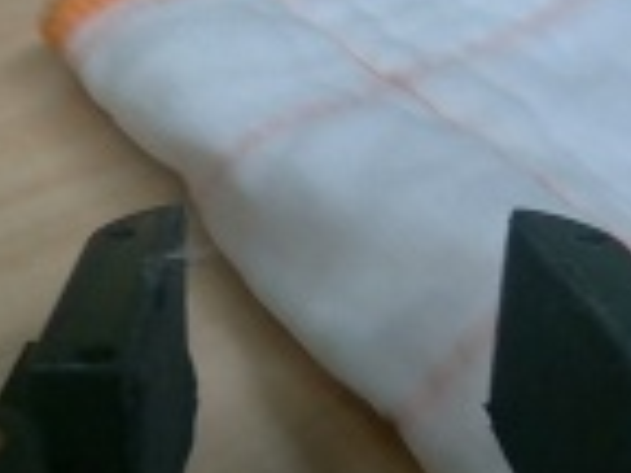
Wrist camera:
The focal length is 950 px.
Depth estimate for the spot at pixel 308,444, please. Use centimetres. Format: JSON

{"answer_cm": 13.4}

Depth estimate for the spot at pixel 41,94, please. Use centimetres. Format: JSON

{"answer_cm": 16.1}

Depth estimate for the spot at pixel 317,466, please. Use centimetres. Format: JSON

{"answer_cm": 13.2}

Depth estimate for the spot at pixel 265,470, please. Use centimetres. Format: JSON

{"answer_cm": 13.1}

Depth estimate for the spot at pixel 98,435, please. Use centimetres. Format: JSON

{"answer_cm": 7.1}

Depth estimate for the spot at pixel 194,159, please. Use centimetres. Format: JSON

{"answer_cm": 14.7}

